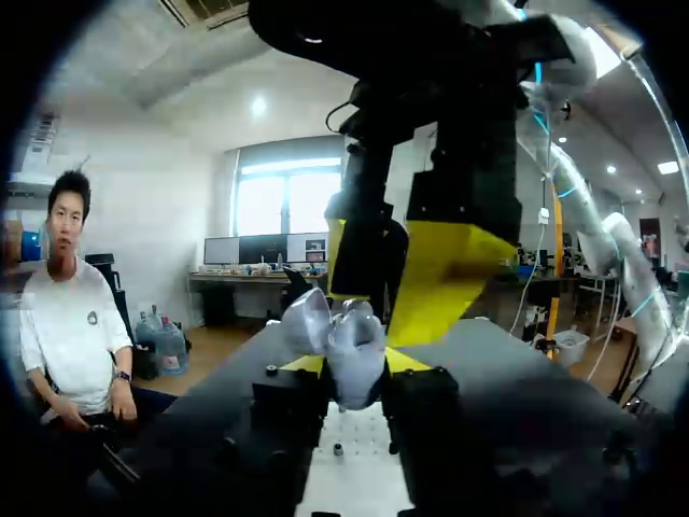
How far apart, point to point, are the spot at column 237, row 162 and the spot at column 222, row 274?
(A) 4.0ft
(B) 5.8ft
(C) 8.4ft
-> (B) 5.8ft
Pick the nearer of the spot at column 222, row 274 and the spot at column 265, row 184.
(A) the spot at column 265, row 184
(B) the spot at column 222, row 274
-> (B) the spot at column 222, row 274
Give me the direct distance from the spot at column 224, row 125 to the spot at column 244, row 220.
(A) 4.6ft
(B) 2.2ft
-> (A) 4.6ft
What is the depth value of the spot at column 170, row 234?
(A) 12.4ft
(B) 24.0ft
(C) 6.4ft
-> (C) 6.4ft
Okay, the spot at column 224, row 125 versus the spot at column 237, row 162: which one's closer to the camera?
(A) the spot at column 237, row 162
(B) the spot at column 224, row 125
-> (B) the spot at column 224, row 125
